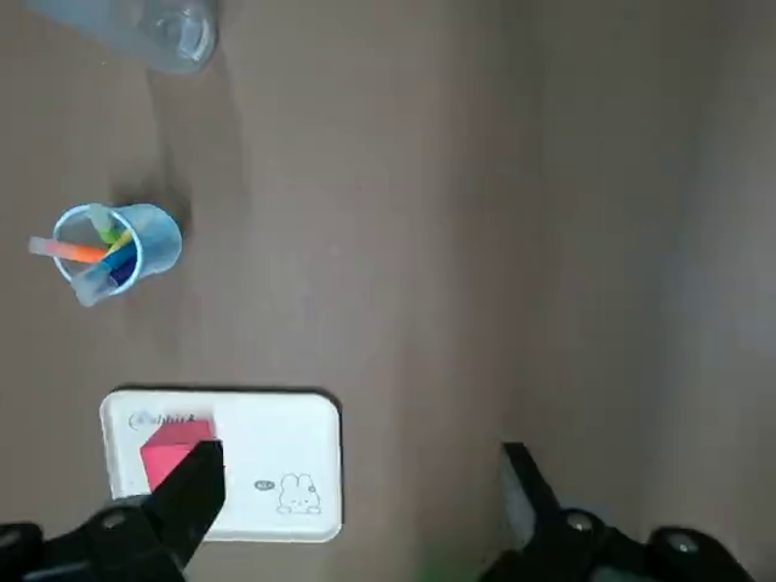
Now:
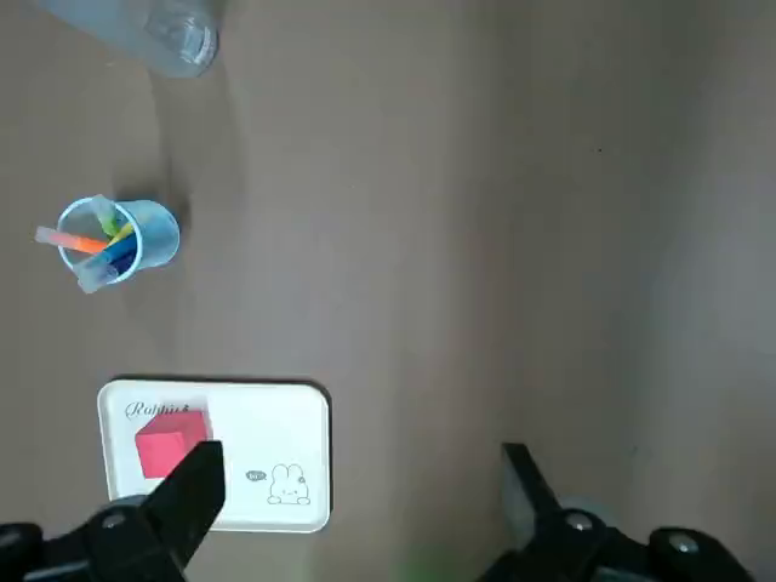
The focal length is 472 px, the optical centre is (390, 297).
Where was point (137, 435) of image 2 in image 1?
[142, 446]
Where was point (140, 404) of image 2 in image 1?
[144, 414]
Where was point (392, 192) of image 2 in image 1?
[402, 192]
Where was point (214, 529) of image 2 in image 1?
[220, 537]
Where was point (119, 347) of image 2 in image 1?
[121, 356]
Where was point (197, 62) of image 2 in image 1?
[195, 58]
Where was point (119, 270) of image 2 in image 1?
[118, 281]
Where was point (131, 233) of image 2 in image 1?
[130, 241]
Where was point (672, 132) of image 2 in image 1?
[697, 126]
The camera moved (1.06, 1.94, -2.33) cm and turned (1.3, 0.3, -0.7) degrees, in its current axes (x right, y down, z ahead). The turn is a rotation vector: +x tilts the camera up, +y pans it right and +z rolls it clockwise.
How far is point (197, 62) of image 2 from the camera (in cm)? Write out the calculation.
Match in image 1: (195, 58)
Lens distortion: small
With the camera's turn undone = (195, 58) rotated by (-1.3, -0.3, 0.7) degrees = (197, 68)
Disparity in y = 68 − 62 = 6 px, too small to triangulate
Estimated depth ≈ 51.2 cm
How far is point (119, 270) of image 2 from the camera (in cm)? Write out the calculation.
Match in image 1: (118, 281)
Lens distortion: small
With the camera's turn undone = (118, 281) rotated by (-1.3, -0.3, 0.7) degrees = (115, 288)
Disparity in y = 288 − 270 = 18 px
Pixels from centre = 288 − 297 = -9 px
Depth = (focal length × move down − pixels from centre × move ahead) ÷ disparity = (472 × 1.94 − (-9) × (-2.33)) ÷ 18 = (915.68 − 20.97) ÷ 18 = 894.71 ÷ 18 = 49.7 cm
